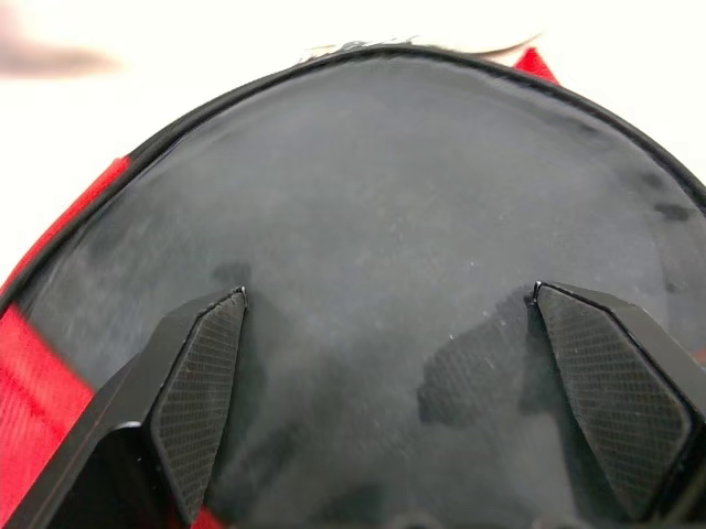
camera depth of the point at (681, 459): 0.06 m
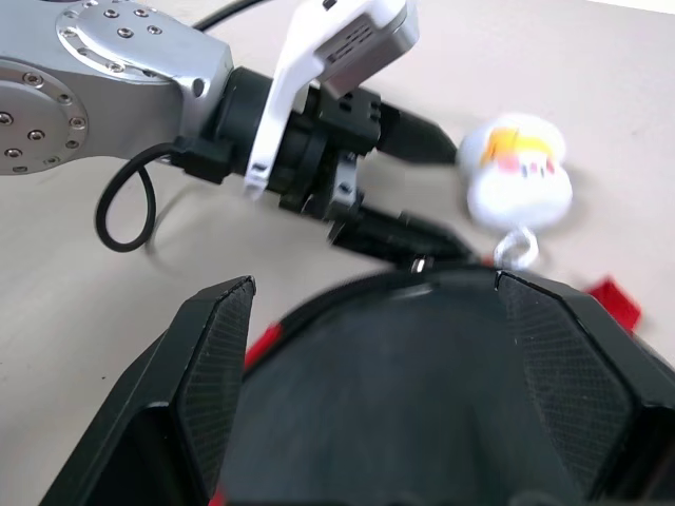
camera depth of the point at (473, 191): 0.22 m
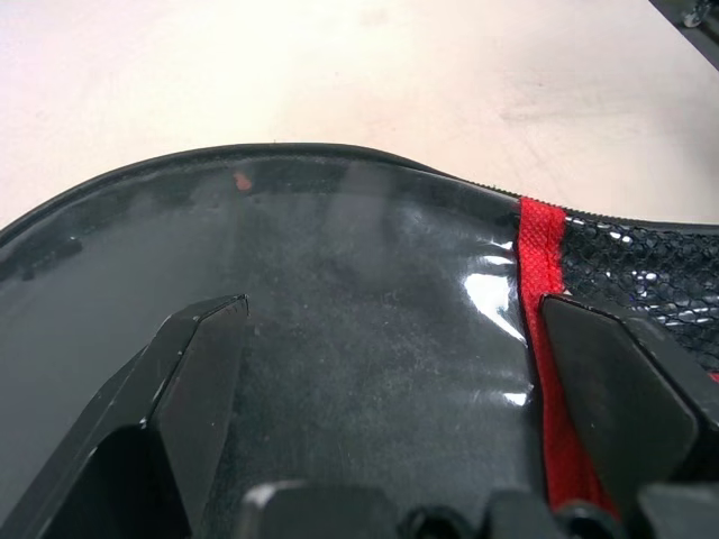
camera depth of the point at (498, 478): 0.09 m
